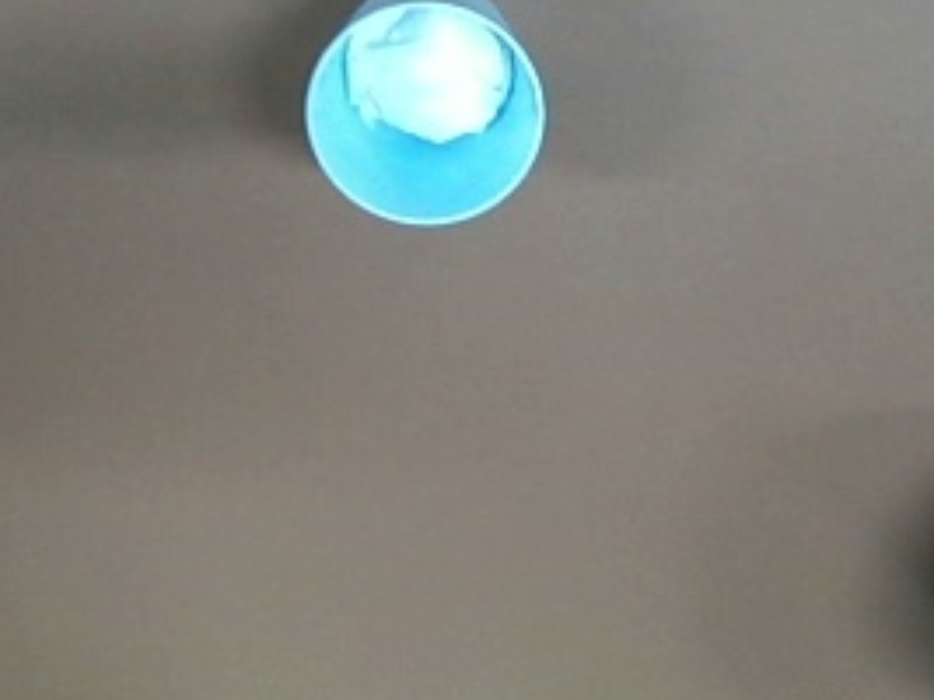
(1) Would you mind estimating how wide the light-blue cup is?
Solution: roughly 8.3 centimetres
(2) Give me the range from the camera to the light-blue cup.
Solution: roughly 48.8 centimetres
